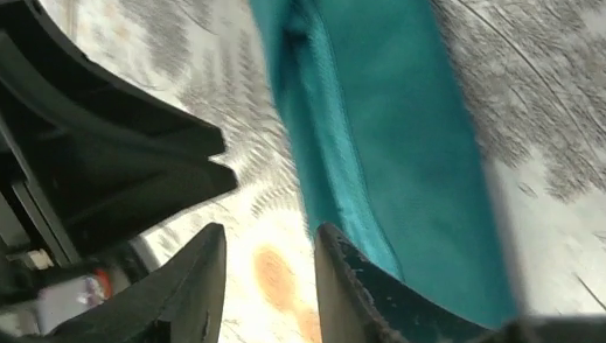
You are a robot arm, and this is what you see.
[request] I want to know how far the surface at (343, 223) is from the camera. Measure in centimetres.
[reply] 22.6
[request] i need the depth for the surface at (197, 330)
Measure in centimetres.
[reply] 8.6
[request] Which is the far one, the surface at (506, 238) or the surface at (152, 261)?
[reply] surface at (152, 261)
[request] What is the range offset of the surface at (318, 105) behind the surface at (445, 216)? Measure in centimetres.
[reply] 3.1
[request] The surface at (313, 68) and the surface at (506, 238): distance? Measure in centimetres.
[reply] 10.0
